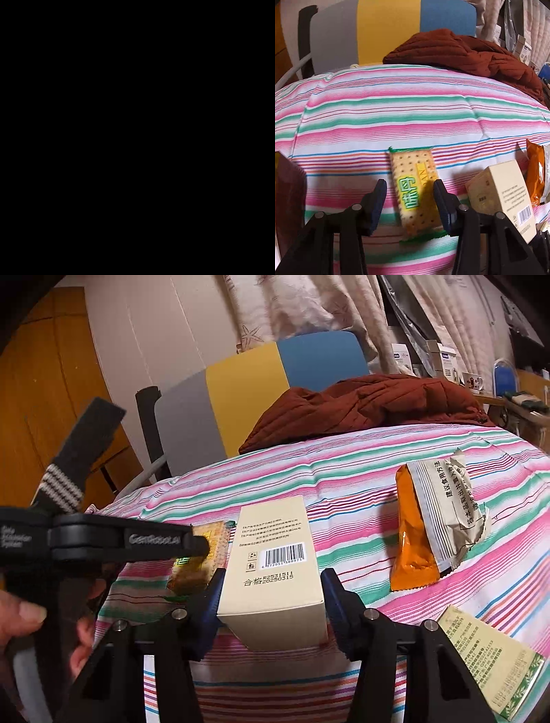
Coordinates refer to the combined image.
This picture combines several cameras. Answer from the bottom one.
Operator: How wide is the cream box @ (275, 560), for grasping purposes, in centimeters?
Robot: Close to 4.8 centimetres.
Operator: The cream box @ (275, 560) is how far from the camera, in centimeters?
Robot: Roughly 10.9 centimetres from the viewpoint.
